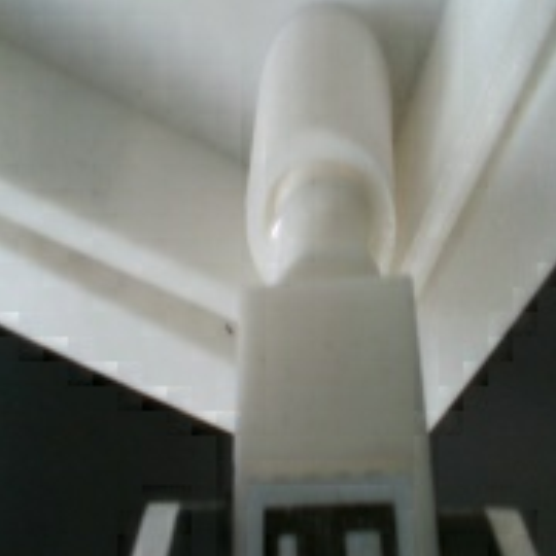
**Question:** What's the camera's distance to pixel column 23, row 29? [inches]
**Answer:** Approx. 4.8 in.

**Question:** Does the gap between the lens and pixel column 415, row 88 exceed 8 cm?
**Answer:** Yes.

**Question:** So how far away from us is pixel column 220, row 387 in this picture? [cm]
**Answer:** Approx. 13.6 cm.

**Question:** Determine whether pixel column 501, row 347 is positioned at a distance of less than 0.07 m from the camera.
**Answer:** No.

